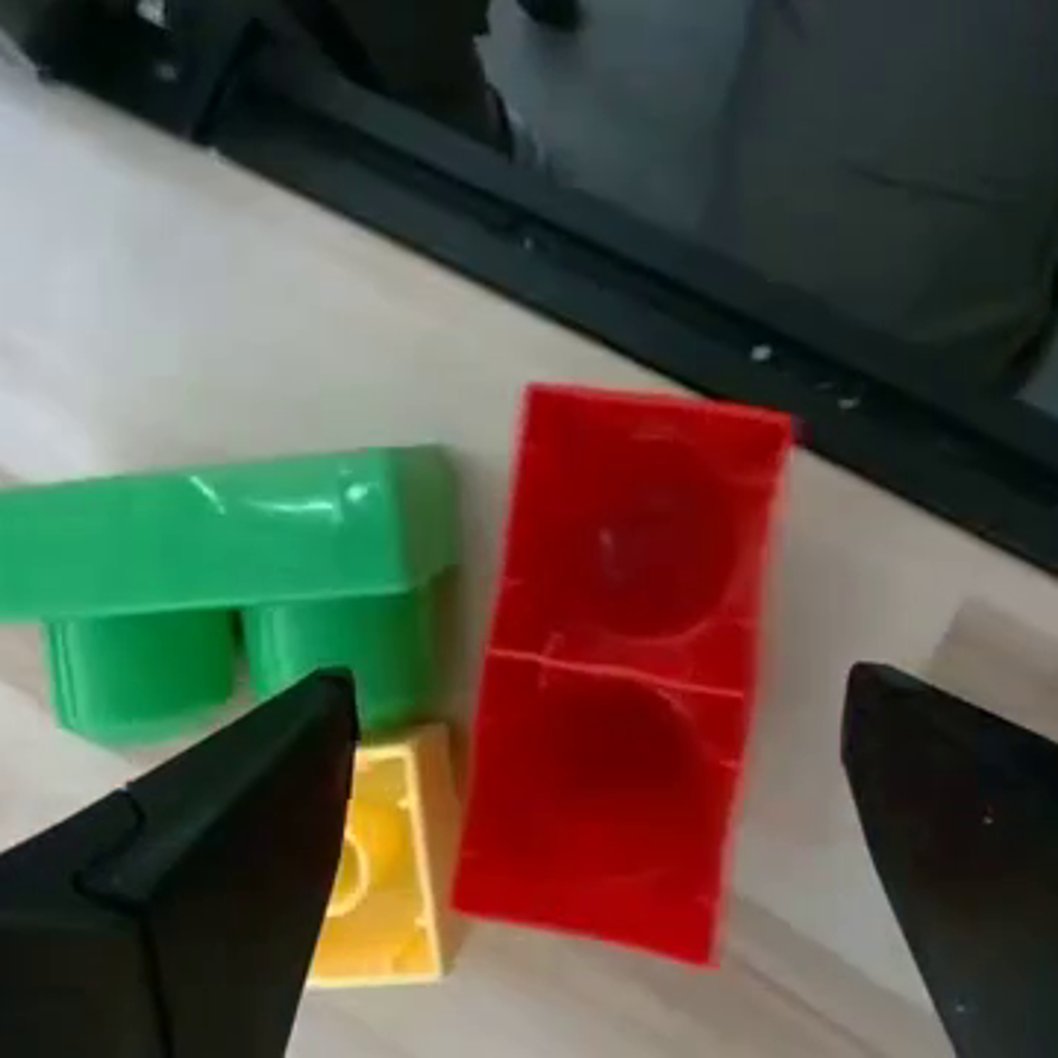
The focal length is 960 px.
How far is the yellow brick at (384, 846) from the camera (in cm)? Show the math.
True size ≈ 3.1 cm
Opposite edges: (381, 981), (387, 741)
Apparent size = √((387 - 381)² + (981 - 741)²) = 240 px
Depth = focal length × true size / apparent size = 960 × 3.1 / 240 = 12.4 cm
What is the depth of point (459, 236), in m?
0.147
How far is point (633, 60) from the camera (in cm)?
16.2
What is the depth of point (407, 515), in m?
0.120
